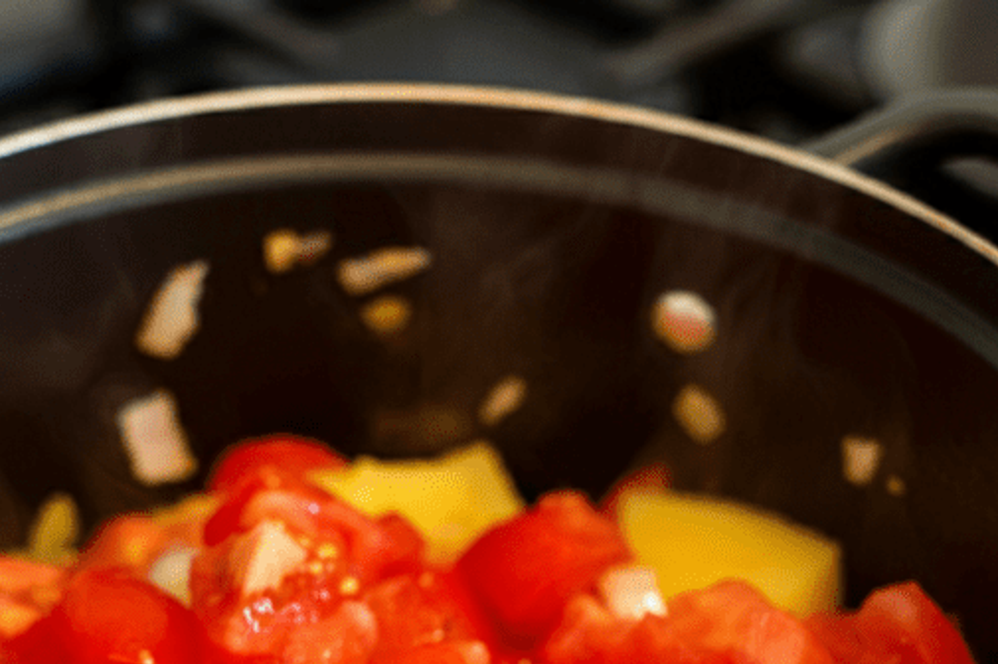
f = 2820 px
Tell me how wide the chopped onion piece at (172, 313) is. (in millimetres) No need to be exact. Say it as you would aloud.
eight millimetres
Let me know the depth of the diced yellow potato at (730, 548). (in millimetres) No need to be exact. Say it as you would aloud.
four hundred thirty-two millimetres
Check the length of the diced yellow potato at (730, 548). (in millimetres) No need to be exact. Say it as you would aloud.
thirty-six millimetres
